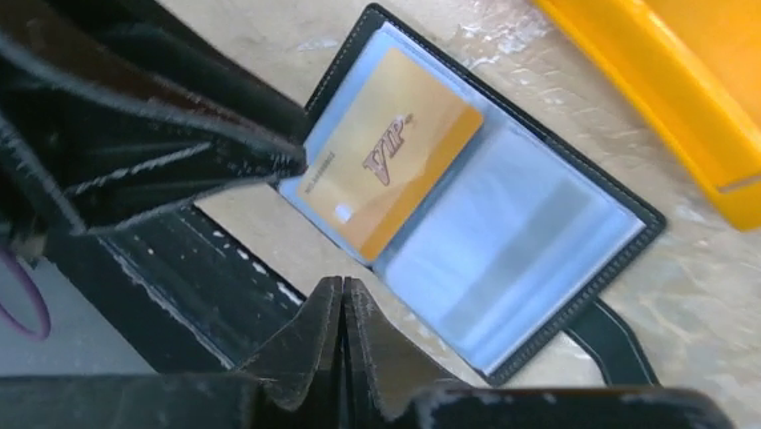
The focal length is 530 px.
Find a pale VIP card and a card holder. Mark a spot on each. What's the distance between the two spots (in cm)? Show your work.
Pale VIP card: pixel (405, 128), depth ≈ 23.8 cm
Card holder: pixel (499, 232), depth ≈ 22.5 cm
Difference in the image plane ≈ 6.1 cm
Depth difference = 23.8 - 22.5 = 1.3 cm
Total distance = sqrt(difference in the image plane^2 + depth difference^2) = sqrt(6.1^2 + 1.3^2) = 6.2 cm
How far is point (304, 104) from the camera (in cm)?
27.1
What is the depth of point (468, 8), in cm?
22.7
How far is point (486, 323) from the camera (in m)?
0.233
